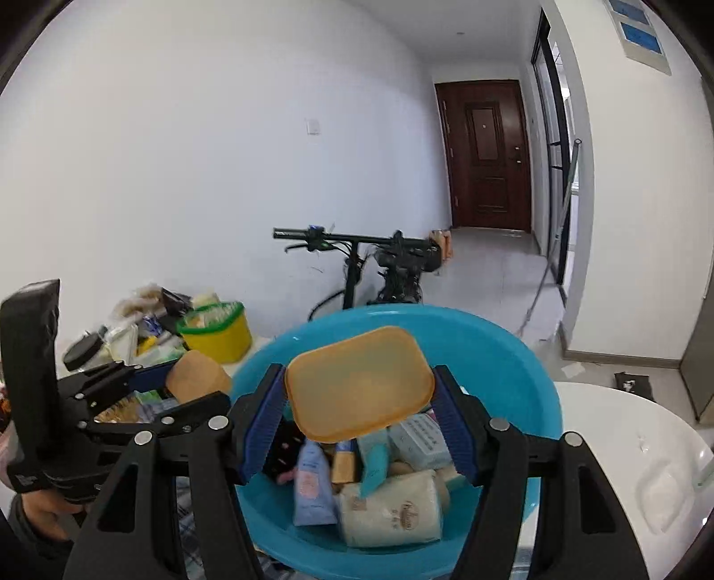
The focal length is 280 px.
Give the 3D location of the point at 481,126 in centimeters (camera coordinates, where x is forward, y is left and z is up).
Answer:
(289.6, -171.3, 233.8)

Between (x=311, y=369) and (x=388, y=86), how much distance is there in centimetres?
234.6

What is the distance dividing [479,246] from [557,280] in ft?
4.139

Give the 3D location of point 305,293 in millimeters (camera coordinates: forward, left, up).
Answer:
(1233, 224, 23)

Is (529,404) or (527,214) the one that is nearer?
(529,404)

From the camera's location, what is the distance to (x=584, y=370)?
1.100 metres

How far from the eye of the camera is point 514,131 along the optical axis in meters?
2.698

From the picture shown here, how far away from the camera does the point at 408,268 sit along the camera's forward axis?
4.564 feet

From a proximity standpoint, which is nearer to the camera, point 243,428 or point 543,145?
point 243,428

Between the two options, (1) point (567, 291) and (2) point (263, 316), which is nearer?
(2) point (263, 316)

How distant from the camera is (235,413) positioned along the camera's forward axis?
0.265ft

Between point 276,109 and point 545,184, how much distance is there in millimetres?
2722

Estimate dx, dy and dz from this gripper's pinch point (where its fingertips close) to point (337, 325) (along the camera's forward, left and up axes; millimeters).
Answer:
(257, 26, -1)

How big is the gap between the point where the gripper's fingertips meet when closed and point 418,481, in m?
0.114

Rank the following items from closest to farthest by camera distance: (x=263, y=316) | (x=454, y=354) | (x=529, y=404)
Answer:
(x=529, y=404)
(x=454, y=354)
(x=263, y=316)

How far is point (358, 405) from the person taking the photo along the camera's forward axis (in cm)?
10.3

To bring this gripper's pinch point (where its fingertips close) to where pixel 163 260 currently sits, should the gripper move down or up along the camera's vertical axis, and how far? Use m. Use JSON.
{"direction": "up", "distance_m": 0.145}

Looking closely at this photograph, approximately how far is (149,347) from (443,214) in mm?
3475

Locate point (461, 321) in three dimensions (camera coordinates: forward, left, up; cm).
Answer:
(33.7, -13.8, -3.0)

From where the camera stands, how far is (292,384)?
11.2 centimetres

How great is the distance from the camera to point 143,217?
56.9 cm

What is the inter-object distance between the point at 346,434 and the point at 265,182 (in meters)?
1.037

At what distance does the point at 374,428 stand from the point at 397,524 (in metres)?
0.122

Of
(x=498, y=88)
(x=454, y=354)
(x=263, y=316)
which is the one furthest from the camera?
(x=498, y=88)

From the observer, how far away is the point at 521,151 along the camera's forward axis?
2.781 meters

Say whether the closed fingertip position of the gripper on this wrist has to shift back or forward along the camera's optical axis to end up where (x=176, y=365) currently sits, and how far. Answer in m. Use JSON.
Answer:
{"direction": "forward", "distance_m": 0.053}

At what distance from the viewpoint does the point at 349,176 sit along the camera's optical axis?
4.644 ft
